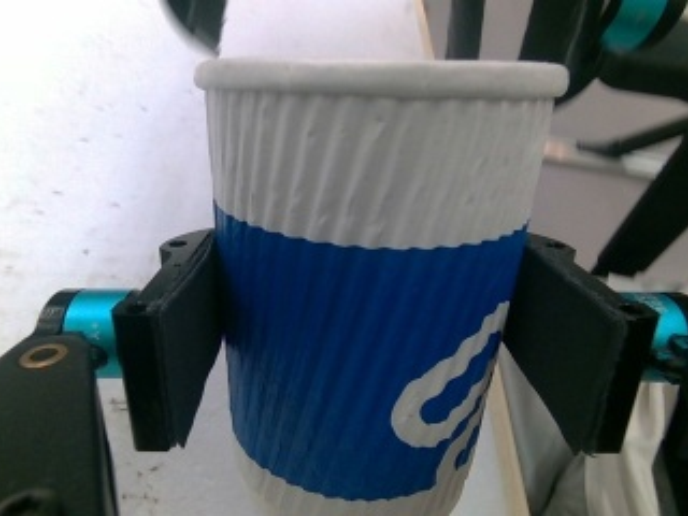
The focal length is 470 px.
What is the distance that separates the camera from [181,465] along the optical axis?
0.600 ft

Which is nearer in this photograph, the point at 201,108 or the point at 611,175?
the point at 201,108

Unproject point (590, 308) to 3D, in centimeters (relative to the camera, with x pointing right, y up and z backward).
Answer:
(4.1, -0.8, -8.0)

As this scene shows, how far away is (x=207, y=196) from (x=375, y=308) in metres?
0.208

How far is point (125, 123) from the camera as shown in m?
0.283

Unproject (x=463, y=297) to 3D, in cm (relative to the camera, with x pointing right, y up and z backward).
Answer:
(1.9, -0.7, -7.8)

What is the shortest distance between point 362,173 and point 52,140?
0.271m

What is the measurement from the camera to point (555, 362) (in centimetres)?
8.8

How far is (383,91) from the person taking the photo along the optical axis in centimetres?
6.3

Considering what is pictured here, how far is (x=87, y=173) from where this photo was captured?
0.256 meters

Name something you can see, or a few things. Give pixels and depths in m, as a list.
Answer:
- cup (368, 323): 0.075 m

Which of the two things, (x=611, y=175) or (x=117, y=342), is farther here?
(x=611, y=175)

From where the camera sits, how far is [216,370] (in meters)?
0.206

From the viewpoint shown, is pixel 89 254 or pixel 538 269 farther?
pixel 89 254

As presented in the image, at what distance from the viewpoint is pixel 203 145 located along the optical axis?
282 millimetres

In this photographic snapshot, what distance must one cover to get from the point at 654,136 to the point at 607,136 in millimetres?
131

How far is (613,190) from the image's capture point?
125.9cm

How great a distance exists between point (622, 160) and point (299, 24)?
119.1 cm
